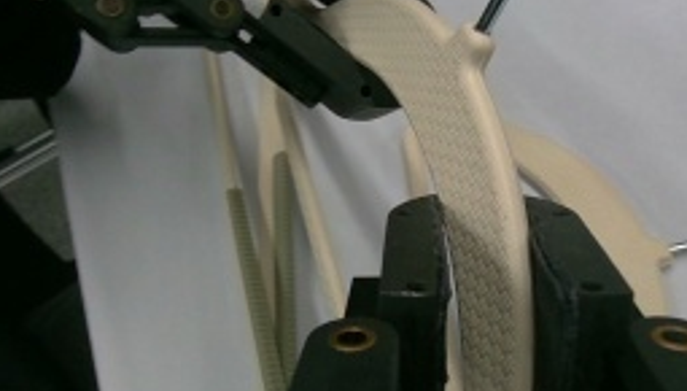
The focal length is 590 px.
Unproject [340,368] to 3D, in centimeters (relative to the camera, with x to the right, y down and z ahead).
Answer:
(0.0, 1.9, 6.4)

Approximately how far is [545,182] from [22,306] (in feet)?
1.221

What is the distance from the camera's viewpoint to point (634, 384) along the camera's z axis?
0.061 meters

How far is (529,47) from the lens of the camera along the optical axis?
0.233 m

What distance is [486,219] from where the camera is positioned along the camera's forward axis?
88 millimetres

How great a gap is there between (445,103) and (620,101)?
5.48 inches

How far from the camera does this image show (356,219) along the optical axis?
8.49 inches

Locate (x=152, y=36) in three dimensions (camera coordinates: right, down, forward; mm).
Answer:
(-42, -35, 139)

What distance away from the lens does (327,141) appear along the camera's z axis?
0.241 meters

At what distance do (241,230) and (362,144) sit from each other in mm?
57

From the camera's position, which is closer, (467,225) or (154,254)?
(467,225)

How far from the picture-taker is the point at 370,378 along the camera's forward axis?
0.062m

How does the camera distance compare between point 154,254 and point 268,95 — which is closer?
point 154,254

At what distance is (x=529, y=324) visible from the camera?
8.2 centimetres

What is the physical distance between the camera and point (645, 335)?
0.211 feet

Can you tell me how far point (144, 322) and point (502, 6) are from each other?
19.1 cm

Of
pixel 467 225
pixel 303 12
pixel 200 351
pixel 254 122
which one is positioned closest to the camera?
pixel 467 225

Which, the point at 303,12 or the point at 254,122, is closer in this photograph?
the point at 303,12

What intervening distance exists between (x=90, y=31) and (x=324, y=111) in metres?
0.126

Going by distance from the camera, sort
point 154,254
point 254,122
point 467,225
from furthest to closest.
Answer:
1. point 254,122
2. point 154,254
3. point 467,225

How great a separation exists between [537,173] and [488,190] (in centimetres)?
11.9

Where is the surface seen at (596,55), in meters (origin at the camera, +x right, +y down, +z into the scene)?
(0.099, -0.055, 0.219)

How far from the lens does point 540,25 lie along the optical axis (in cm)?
23.7
